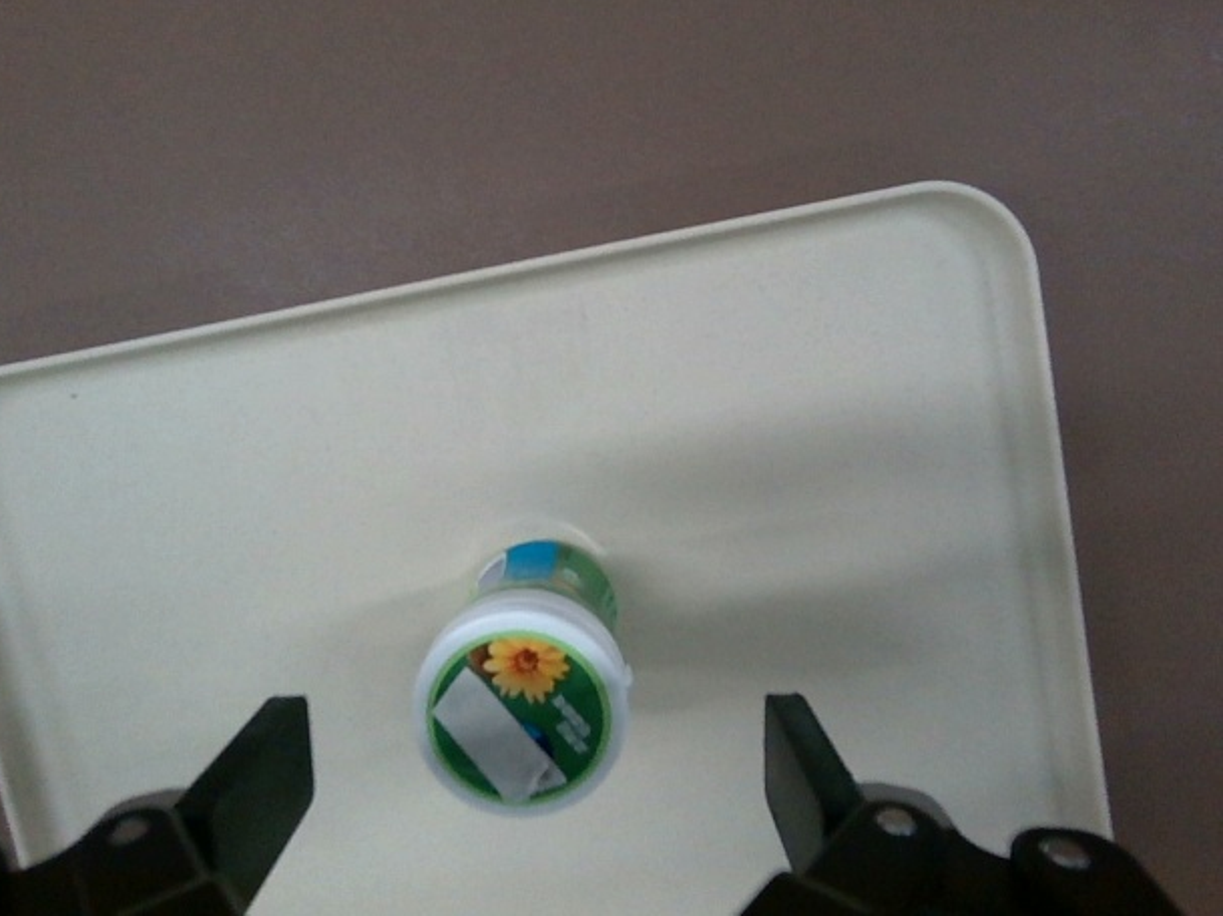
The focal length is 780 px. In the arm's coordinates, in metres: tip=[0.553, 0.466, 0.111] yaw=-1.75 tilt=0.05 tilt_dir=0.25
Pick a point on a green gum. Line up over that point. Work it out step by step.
Green gum: at (523, 706)
Where the gripper would land: (554, 638)
Gap right in the image ≈ -0.008 m
Gap up in the image ≈ -0.018 m
Image right, in the arm's axes = (cos(yaw), sin(yaw)) = (cos(-1.75), sin(-1.75)) = (-0.178, -0.984)
Image up, in the arm's axes = (-sin(yaw), cos(yaw)) = (0.984, -0.178)
Move = gap right · image right + gap up · image up = -0.008 · (-0.178, -0.984) + (-0.018) · (0.984, -0.178) = (-0.016, 0.011) m
New position = tip + move = (0.553, 0.466) + (-0.016, 0.011) = (0.537, 0.477) m
Distance to move = √((-0.016)² + 0.011²) = 0.019 m
Lined up to begin with (within 0.02 m)? 0.019 < 0.02, so yes
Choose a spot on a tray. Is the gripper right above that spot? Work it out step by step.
Tray: at (840, 454)
Where the gripper would land: (554, 638)
Gap right in the image ≈ 0.094 m
Gap up in the image ≈ 0.035 m
Image right, in the arm's axes = (cos(yaw), sin(yaw)) = (cos(-1.75), sin(-1.75)) = (-0.178, -0.984)
Image up, in the arm's axes = (-sin(yaw), cos(yaw)) = (0.984, -0.178)
Move = gap right · image right + gap up · image up = 0.094 · (-0.178, -0.984) + 0.035 · (0.984, -0.178) = (0.018, -0.099) m
New position = tip + move = (0.553, 0.466) + (0.018, -0.099) = (0.571, 0.367) m
Distance to move = √(0.018² + (-0.099)²) = 0.101 m
Lined up (within 0.02 m)? 0.101 ≥ 0.02, so no
